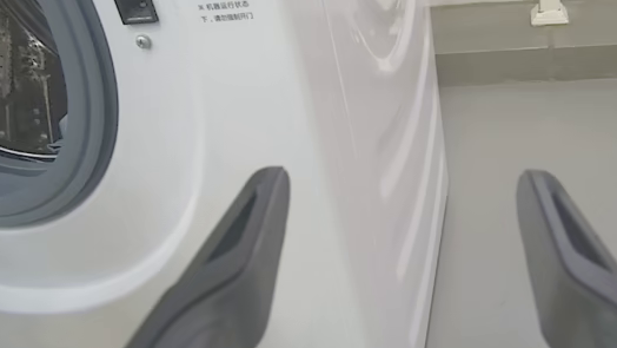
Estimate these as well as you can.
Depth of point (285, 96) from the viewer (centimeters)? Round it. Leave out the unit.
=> 33
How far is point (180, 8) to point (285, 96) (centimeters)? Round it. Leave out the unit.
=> 7
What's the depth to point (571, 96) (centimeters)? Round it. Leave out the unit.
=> 105
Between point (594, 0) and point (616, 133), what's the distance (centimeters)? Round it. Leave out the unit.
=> 46
